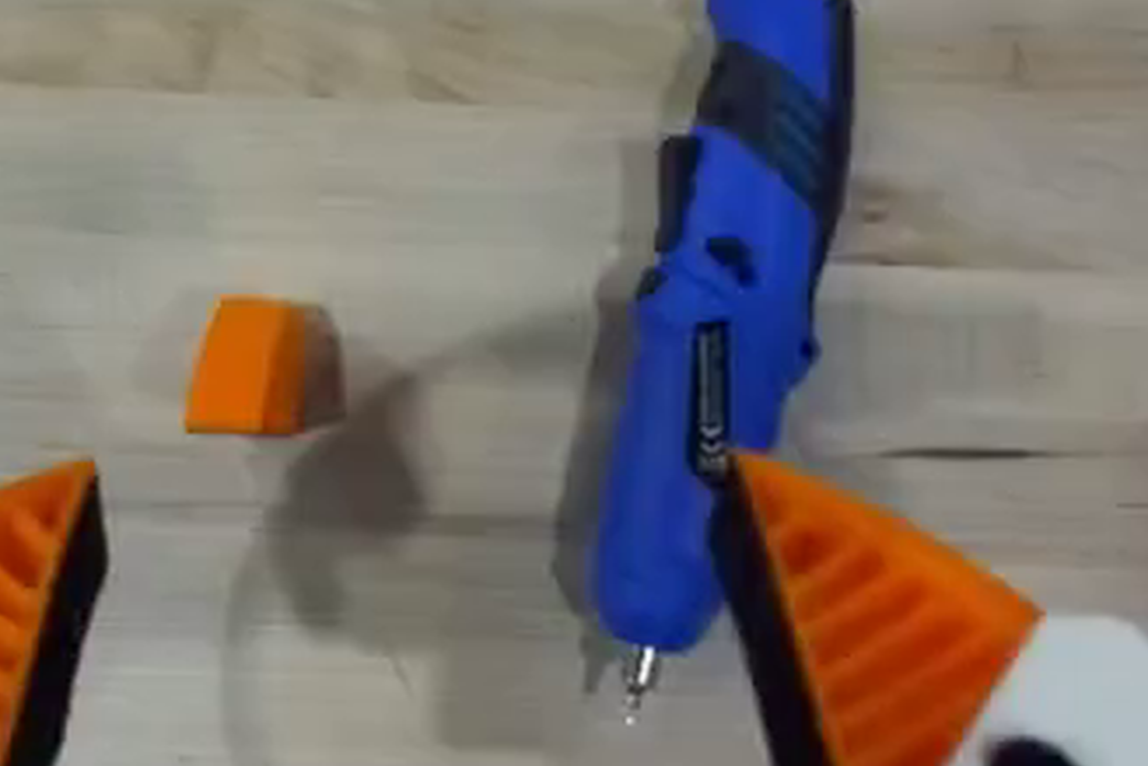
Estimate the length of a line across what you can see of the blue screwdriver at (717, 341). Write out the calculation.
True span ≈ 5.4 cm
Edges: (634, 328), (813, 358)
Apparent span = √((813 − 634)² + (358 − 328)²) = 181 px
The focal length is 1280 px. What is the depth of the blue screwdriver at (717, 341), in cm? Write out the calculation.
Depth = focal length × true span / apparent span = 1280 × 5.4 / 181 = 38.2 cm
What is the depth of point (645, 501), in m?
0.37
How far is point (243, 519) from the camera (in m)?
0.41
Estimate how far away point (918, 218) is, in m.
0.40
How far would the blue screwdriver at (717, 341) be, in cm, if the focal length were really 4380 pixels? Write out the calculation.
Depth = focal length × true span / apparent span = 4380 × 5.4 / 181 = 130.7 cm
